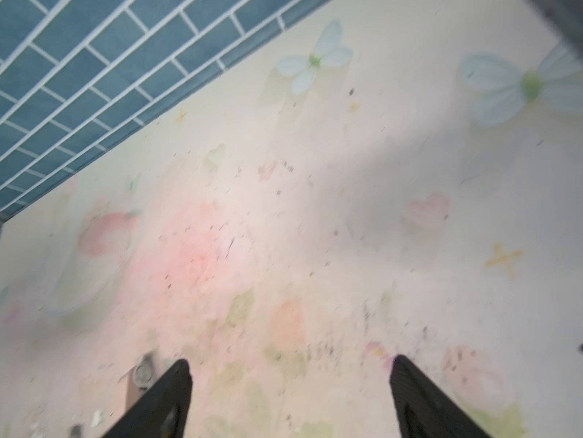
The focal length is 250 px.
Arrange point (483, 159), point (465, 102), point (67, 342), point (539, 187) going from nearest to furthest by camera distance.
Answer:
point (539, 187) < point (483, 159) < point (465, 102) < point (67, 342)

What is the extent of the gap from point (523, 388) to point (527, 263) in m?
0.085

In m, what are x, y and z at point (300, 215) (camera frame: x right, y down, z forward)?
(0.010, -0.002, 0.289)

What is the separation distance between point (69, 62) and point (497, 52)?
1.916 ft

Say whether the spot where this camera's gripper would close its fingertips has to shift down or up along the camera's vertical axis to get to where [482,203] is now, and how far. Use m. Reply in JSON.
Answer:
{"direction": "up", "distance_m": 0.066}

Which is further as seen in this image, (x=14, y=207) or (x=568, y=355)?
(x=14, y=207)

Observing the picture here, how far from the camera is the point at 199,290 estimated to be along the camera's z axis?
318 millimetres

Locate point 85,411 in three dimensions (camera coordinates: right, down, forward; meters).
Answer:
(-0.295, 0.256, 0.336)

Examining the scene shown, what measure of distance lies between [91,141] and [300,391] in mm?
616

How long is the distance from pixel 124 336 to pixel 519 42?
0.574 m

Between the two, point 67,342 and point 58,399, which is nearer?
point 58,399

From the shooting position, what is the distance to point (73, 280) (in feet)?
1.459

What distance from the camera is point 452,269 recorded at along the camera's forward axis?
21.3cm

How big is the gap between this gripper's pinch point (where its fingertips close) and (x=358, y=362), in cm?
15.7

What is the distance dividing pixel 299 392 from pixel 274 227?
0.163 m

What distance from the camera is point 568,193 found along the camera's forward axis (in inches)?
7.77

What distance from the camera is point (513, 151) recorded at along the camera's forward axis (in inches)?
8.74

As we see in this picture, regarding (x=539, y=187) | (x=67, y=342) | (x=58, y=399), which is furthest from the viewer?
(x=67, y=342)

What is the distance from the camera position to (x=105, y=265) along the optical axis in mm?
416

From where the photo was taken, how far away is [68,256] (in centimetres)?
47.4

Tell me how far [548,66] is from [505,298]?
0.202m

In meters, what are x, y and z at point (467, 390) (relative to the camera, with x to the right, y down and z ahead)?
(0.133, 0.122, 0.184)

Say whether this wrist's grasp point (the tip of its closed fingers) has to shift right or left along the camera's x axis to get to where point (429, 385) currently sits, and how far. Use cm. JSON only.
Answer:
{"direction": "right", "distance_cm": 4.8}

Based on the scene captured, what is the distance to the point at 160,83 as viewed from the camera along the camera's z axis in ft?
1.491

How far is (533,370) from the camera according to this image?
0.174 m

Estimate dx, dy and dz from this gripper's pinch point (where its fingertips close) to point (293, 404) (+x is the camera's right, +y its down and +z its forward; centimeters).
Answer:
(0.4, 11.3, 13.8)

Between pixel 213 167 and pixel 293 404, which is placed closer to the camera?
pixel 293 404
